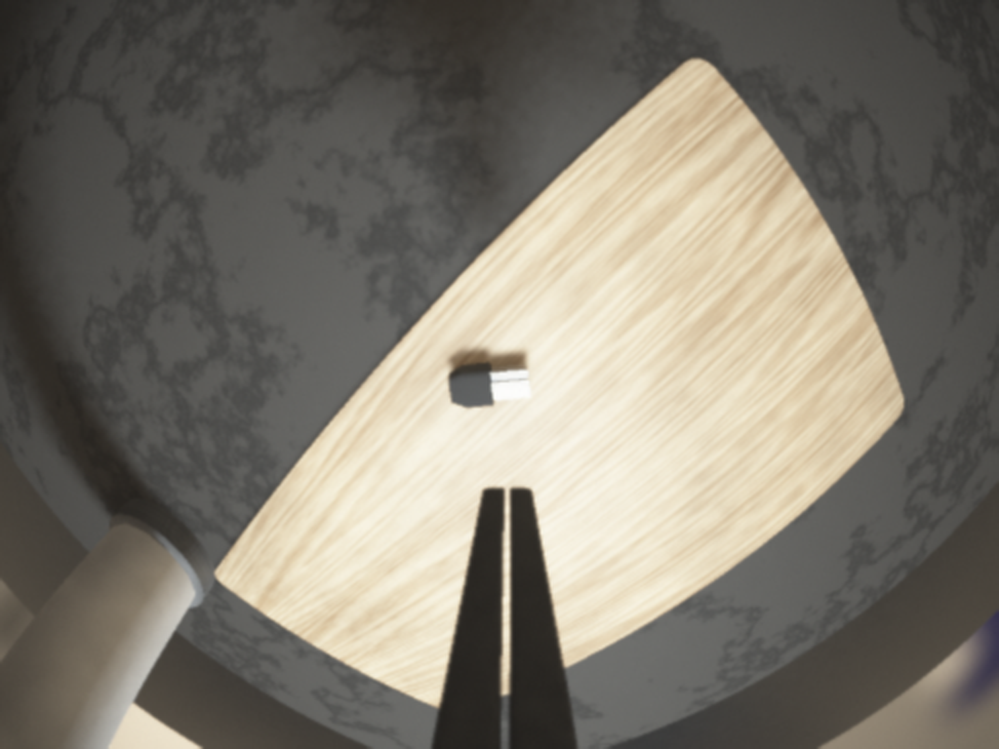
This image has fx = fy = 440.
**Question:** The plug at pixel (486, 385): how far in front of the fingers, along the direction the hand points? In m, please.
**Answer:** around 0.077m

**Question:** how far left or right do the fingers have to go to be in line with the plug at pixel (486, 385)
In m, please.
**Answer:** 0.008m to the left

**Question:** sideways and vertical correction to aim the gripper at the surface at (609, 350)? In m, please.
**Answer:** 0.043m to the right, then 0.007m up

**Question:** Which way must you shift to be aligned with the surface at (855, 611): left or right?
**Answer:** right

